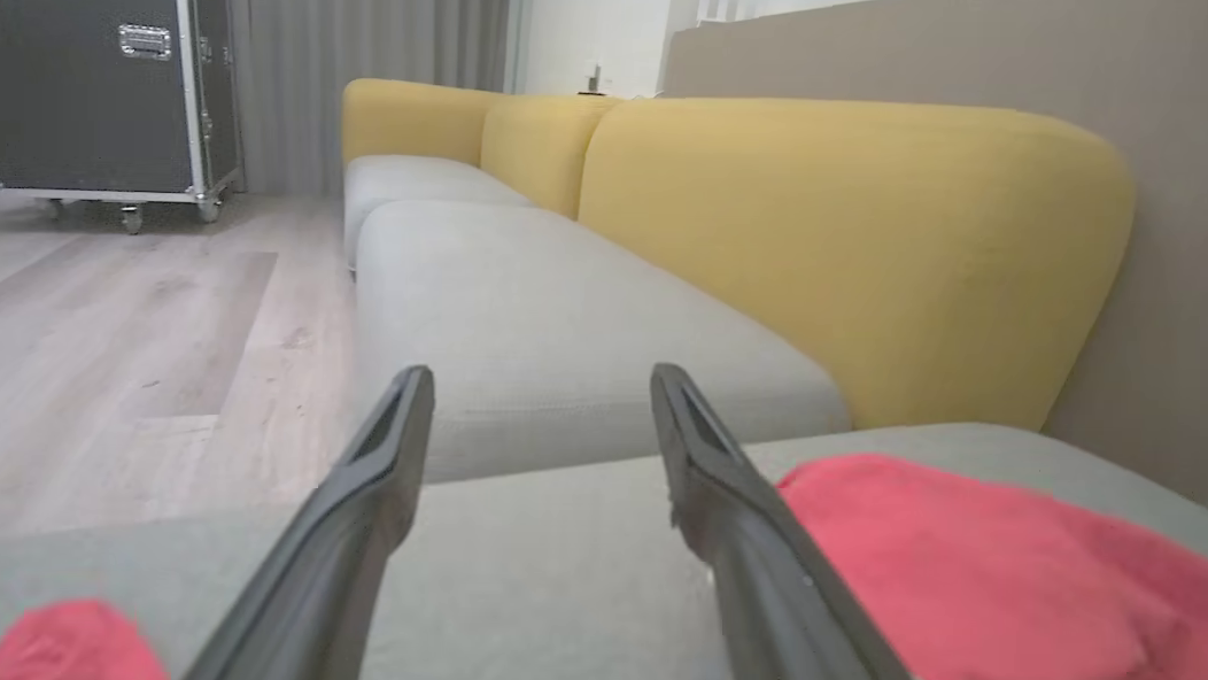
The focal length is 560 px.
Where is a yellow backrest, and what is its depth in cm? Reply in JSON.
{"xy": [903, 229], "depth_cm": 68.6}
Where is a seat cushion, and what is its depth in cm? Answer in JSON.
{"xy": [505, 300], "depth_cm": 75.0}
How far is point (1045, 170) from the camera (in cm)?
60.3
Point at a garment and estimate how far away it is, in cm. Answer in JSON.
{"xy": [1051, 613], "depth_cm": 20.8}
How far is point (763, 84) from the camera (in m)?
1.37
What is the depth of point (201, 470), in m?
0.92
